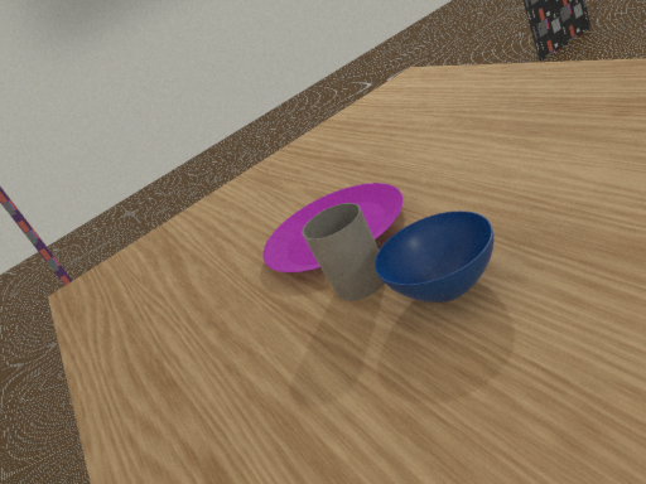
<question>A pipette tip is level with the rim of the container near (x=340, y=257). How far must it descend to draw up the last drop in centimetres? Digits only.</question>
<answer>11.0</answer>
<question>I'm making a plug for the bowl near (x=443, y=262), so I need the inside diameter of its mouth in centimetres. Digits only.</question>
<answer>15.3</answer>
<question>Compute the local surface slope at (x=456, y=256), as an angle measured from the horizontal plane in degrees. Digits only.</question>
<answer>44</answer>
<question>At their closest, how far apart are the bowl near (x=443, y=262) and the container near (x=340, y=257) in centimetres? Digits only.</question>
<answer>2.7</answer>
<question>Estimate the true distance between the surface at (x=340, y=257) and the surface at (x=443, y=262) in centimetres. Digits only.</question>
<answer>14.3</answer>
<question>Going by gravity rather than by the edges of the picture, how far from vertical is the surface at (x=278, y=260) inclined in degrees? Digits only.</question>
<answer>67</answer>
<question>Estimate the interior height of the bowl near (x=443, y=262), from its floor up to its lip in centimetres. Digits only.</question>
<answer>6.9</answer>
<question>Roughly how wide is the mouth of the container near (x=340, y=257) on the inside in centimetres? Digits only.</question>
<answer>8.7</answer>
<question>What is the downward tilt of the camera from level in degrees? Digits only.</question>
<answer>26</answer>
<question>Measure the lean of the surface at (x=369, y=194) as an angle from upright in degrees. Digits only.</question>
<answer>67</answer>
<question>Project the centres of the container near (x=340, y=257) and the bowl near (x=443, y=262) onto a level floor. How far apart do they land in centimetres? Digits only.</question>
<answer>15.0</answer>
